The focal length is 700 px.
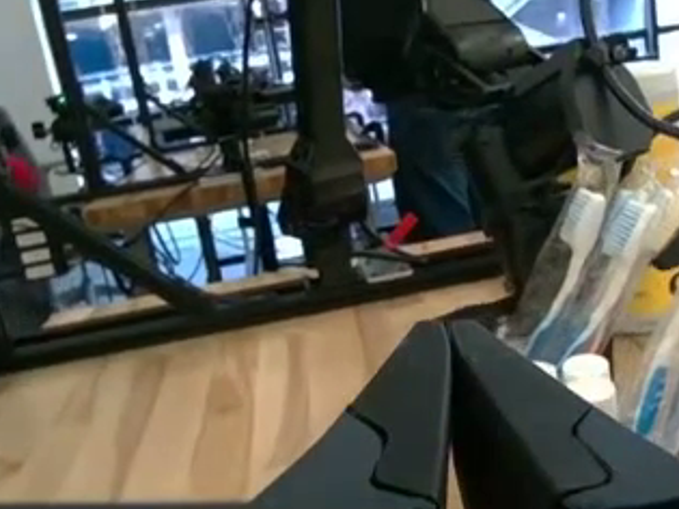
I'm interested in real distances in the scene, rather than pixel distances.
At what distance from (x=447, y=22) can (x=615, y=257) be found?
0.668 feet

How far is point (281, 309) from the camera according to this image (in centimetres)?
73.2

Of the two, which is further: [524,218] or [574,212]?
[524,218]

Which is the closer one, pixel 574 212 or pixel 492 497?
pixel 492 497

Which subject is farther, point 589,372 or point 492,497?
point 589,372

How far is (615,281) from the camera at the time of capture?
1.087 feet

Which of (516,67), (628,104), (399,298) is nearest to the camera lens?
(628,104)

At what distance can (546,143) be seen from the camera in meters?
0.419

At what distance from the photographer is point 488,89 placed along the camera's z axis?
0.438m

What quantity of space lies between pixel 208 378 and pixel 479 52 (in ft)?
1.204

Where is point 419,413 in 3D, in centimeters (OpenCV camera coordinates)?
(0.9, 1.7, 7.4)

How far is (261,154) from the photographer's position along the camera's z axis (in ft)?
5.713

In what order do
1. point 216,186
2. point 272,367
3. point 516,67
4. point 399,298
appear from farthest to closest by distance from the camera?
1. point 216,186
2. point 399,298
3. point 272,367
4. point 516,67

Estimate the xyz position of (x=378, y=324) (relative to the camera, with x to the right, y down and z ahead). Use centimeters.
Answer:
(3.9, 6.7, 67.6)

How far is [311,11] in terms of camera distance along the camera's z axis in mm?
628

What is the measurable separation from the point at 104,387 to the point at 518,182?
0.420m

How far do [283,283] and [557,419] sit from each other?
713 mm

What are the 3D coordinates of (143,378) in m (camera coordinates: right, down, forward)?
(-0.177, 0.113, 0.657)

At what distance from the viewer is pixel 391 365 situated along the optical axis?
0.289 feet

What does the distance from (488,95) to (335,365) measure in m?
0.275

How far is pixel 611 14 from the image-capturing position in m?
4.495

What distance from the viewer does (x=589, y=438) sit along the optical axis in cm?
6.6

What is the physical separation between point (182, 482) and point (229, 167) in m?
1.340
